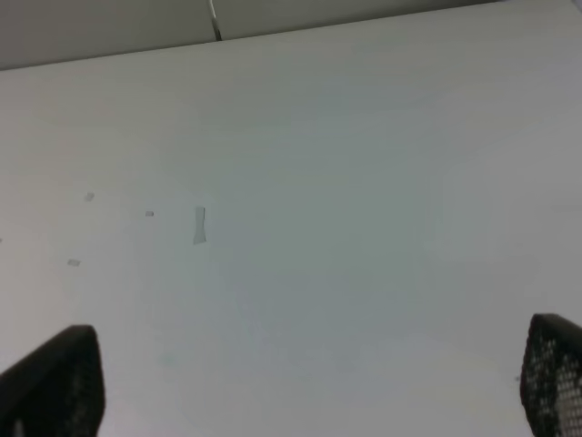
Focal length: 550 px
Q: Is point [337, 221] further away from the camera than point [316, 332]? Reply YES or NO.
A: YES
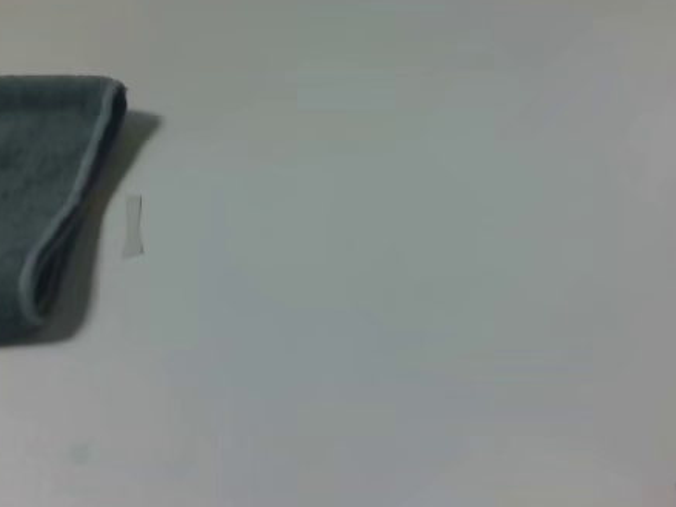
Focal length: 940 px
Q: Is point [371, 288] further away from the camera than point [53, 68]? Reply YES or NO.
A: NO
